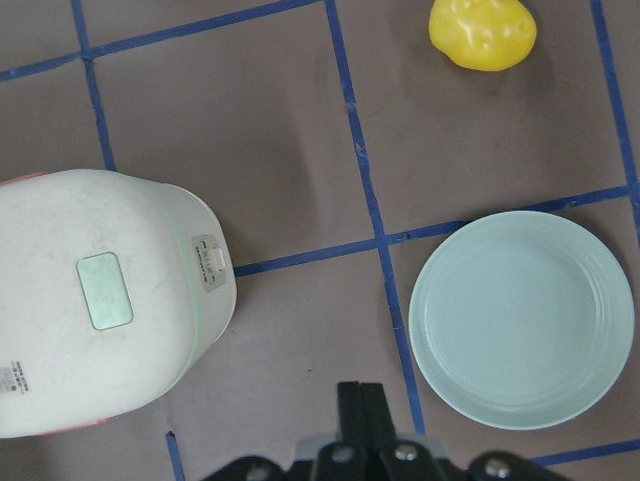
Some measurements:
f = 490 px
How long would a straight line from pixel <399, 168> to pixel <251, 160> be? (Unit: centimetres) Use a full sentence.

From pixel <399, 168> to pixel <251, 160> it is 14.3cm.

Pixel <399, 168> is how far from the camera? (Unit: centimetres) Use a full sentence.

The z-distance from the camera to pixel <399, 168> is 46.6cm.

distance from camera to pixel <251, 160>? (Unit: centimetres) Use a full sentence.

The camera is separated from pixel <251, 160> by 47.6cm.

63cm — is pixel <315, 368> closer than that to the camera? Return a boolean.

true

